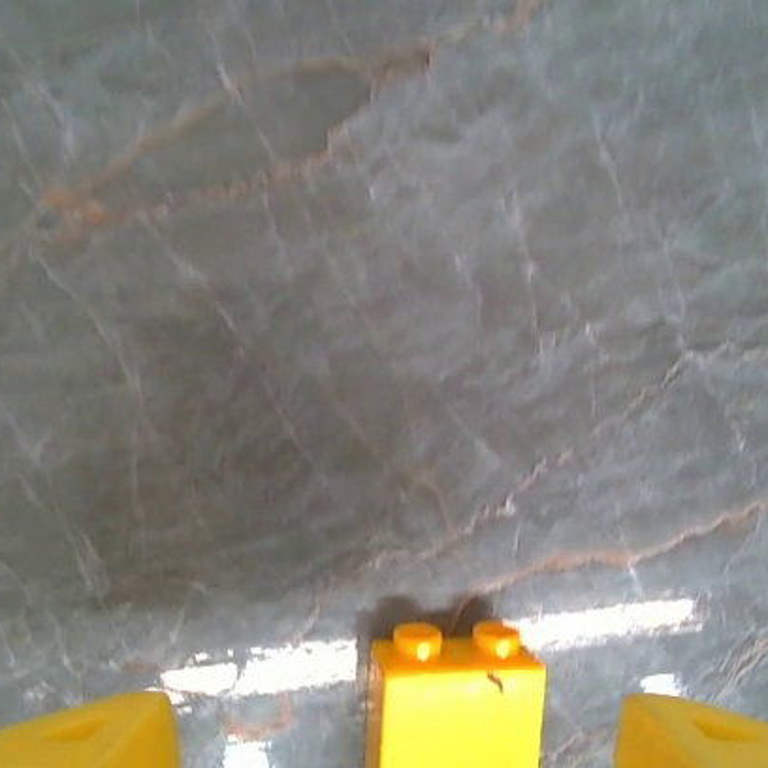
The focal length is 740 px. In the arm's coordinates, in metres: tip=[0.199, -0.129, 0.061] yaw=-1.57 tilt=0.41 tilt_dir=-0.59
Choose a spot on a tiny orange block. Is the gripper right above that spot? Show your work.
Tiny orange block: pixel (452, 744)
Where the gripper would land: (334, 599)
Error right in the image ≈ 0.020 m
Error up in the image ≈ -0.025 m
Image right, in the arm's axes = (cos(yaw), sin(yaw)) = (cos(-1.57), sin(-1.57)) = (0.001, -1.000)
Image up, in the arm's axes = (-sin(yaw), cos(yaw)) = (1.000, 0.001)
Move = error right × image right + error up × image up = 0.020 × (0.001, -1.000) + (-0.025) × (1.000, 0.001) = (-0.025, -0.020) m
Target = tip + move = (0.199, -0.129) + (-0.025, -0.020) = (0.174, -0.149) m
Distance to move = √((-0.025)² + (-0.020)²) = 0.032 m
Lined up (within 0.02 m)? 0.032 ≥ 0.02, so no
